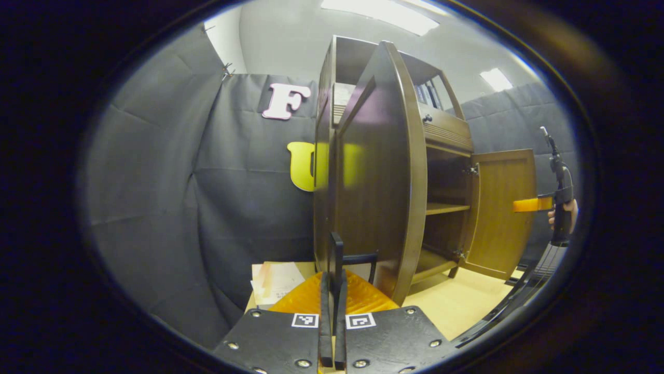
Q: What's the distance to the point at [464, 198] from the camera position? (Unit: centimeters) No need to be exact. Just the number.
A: 54
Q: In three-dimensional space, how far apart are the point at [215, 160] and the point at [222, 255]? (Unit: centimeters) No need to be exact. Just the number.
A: 56
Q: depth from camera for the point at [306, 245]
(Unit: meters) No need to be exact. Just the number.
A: 0.89
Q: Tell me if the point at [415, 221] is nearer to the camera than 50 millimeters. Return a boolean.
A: False
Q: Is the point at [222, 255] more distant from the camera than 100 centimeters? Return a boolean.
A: False
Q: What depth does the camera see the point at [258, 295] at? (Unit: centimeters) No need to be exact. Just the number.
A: 34
